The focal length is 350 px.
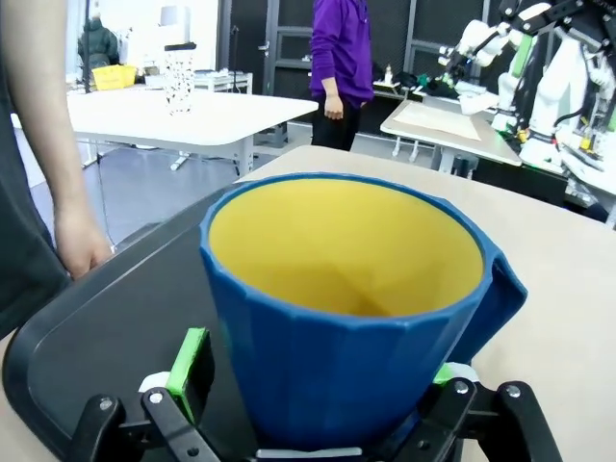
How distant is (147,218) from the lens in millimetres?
2003

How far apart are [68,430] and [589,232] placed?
0.624m

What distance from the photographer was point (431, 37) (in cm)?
335.0

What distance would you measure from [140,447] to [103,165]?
3.276 metres

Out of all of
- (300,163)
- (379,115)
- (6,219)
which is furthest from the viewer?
(379,115)

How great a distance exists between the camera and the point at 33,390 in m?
0.142

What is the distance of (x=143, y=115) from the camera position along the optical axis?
0.821 metres

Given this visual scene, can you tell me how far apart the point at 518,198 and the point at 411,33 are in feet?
12.352

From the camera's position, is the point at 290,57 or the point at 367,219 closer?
the point at 367,219

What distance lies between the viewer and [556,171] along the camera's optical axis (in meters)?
1.203

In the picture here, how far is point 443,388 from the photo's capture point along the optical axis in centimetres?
9.3

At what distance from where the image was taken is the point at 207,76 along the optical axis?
10.262 feet

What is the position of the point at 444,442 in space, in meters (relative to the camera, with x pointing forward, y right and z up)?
(0.069, 0.033, -0.050)

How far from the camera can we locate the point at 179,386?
0.310ft

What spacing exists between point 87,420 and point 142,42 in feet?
13.210

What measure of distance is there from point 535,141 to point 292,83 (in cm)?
356.7

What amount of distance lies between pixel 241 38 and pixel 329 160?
452.2cm

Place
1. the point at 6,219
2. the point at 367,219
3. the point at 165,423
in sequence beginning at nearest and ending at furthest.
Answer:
1. the point at 165,423
2. the point at 367,219
3. the point at 6,219

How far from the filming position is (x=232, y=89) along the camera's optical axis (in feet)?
11.251

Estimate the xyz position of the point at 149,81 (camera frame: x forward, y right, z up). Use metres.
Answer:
(2.654, -1.391, 1.375)

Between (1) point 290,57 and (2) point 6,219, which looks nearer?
(2) point 6,219

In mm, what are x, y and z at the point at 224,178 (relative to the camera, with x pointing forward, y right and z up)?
(2617, -636, 451)
